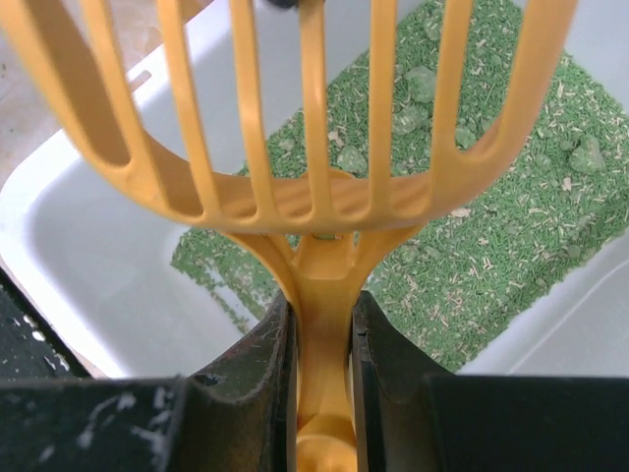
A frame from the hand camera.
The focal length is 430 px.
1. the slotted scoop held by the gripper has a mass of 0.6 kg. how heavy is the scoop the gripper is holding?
the scoop has a mass of 0.6 kg.
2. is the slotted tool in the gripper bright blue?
no, the slotted tool is orange-yellow.
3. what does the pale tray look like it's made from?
it looks like it's made of plastic.
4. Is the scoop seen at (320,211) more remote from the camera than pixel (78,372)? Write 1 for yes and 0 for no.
0
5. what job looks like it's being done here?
scooping a litter tray
